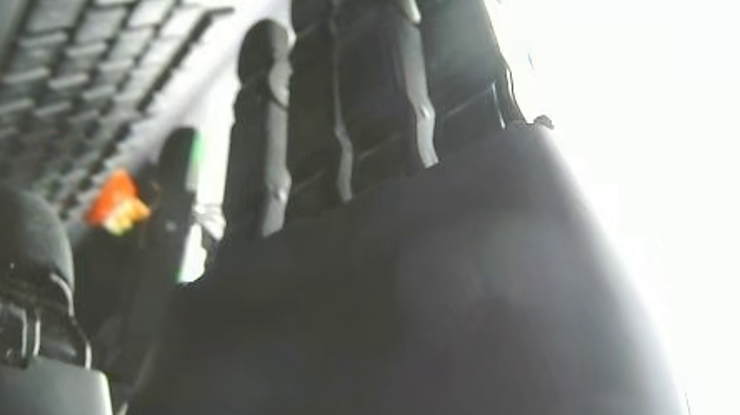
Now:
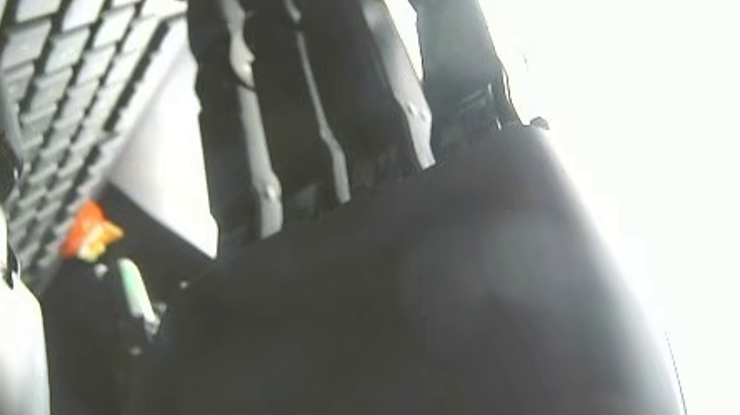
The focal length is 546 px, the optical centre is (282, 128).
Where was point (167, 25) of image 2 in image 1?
[211, 18]
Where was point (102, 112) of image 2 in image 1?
[135, 91]
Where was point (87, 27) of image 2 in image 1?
[123, 5]
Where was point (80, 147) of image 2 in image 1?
[110, 121]
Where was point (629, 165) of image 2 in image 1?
[687, 252]
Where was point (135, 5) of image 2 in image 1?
out of view
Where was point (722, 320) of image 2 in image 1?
out of view
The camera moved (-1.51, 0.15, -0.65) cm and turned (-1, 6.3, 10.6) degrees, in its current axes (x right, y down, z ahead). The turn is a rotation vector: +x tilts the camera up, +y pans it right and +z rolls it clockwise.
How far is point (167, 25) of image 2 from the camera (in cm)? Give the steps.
Same point in image 1: (211, 18)
Lens distortion: small
With the camera's turn undone = (211, 18) rotated by (1, -6.3, -10.6) degrees = (128, 26)
Disparity in x = 128 - 167 = -39 px
Pixels from centre = 128 - 282 = -154 px
Depth = (focal length * move right - pixels from centre * move ahead) / disparity = (546 * (-1.51) - (-154) * (-0.65)) / (-39) = (-824.46 - 100.1) / (-39) = -924.56 / (-39) = 23.7 cm
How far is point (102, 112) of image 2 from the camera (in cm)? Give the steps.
Same point in image 1: (135, 91)
Lens distortion: small
With the camera's turn undone = (135, 91) rotated by (1, -6.3, -10.6) degrees = (63, 114)
Disparity in x = 63 - 102 = -39 px
Pixels from centre = 63 - 282 = -219 px
Depth = (focal length * move right - pixels from centre * move ahead) / disparity = (546 * (-1.51) - (-219) * (-0.65)) / (-39) = (-824.46 - 142.35) / (-39) = -966.81 / (-39) = 24.8 cm
